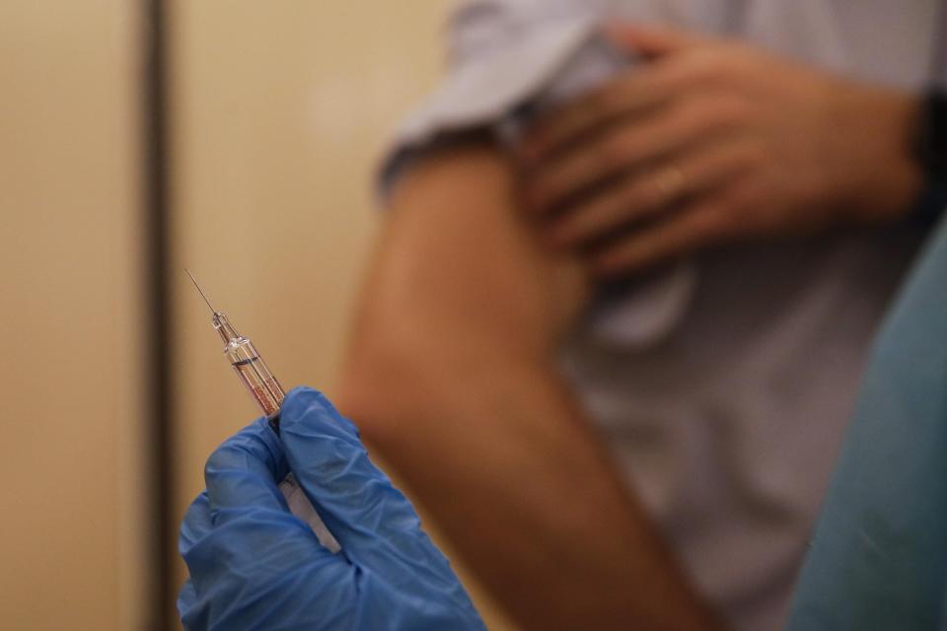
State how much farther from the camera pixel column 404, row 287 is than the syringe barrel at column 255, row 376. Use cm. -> 12.4 cm
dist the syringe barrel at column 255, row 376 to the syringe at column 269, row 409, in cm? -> 1.1 cm
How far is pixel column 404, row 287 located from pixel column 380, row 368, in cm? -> 3.6 cm
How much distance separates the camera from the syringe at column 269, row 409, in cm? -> 40.1 cm
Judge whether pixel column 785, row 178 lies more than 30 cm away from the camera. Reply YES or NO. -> YES
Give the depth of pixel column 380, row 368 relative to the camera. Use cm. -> 50.8 cm
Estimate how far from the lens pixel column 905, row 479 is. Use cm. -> 38.8 cm
